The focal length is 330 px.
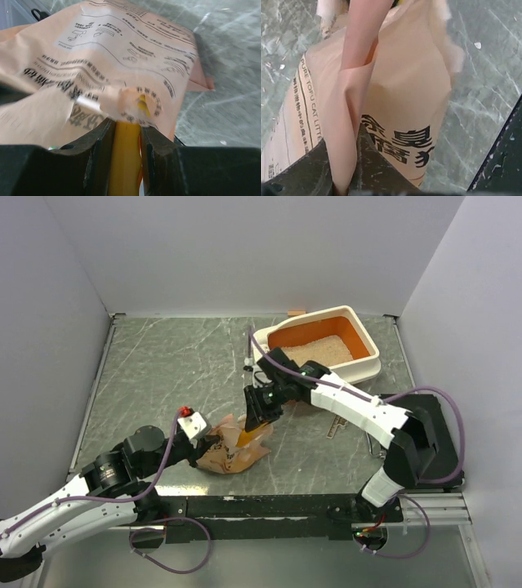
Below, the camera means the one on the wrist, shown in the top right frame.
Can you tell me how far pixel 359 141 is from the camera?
117mm

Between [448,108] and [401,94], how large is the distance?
251mm

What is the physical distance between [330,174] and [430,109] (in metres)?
0.07

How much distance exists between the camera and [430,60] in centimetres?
14.0

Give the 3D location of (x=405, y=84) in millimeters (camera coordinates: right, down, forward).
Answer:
(6, -6, 140)

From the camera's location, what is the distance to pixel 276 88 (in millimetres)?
381

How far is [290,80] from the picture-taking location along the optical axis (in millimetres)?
386

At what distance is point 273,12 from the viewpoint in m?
0.42

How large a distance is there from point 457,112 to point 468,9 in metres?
0.15

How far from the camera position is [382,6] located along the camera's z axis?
77mm

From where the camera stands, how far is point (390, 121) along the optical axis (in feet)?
0.50

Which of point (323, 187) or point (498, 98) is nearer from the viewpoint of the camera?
point (323, 187)

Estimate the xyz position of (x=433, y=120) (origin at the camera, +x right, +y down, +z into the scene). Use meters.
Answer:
(0.020, 0.011, 0.158)

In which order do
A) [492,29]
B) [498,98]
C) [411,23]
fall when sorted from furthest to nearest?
[492,29] > [498,98] > [411,23]

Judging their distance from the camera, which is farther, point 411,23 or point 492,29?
point 492,29

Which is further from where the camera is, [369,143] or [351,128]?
[369,143]

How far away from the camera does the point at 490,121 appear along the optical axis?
382mm

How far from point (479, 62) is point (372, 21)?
0.35 meters

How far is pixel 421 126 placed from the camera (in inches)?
6.16

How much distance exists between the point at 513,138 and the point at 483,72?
0.279ft

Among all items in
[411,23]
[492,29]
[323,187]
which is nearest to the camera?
[323,187]

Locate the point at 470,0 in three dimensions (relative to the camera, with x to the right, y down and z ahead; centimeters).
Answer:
(10.5, -13.0, 44.4)

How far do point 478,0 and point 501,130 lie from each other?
17.9cm
